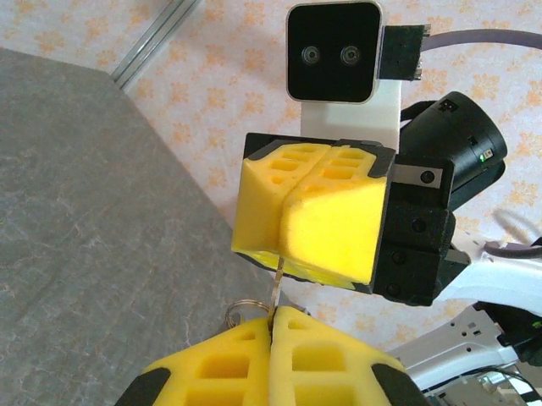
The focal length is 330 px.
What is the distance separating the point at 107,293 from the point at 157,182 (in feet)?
0.944

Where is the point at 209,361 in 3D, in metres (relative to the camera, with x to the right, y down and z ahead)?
(-0.012, 0.033, 0.070)

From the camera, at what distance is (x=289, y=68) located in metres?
0.156

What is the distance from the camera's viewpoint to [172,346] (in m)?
0.448

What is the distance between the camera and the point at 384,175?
0.337 ft

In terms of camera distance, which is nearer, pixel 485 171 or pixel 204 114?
pixel 485 171

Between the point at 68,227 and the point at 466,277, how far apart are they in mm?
461

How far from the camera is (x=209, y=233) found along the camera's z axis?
69.7 cm

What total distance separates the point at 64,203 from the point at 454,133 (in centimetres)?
46.7

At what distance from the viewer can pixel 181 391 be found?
59 millimetres

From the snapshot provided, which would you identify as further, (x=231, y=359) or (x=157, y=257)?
(x=157, y=257)

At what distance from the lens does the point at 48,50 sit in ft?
2.037

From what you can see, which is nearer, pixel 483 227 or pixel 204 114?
pixel 483 227

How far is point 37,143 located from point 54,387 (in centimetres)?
33.9

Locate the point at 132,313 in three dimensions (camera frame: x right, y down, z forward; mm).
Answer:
(-174, 142, 430)

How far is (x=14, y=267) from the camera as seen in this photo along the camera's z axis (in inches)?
13.83

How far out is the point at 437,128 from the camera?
213 millimetres
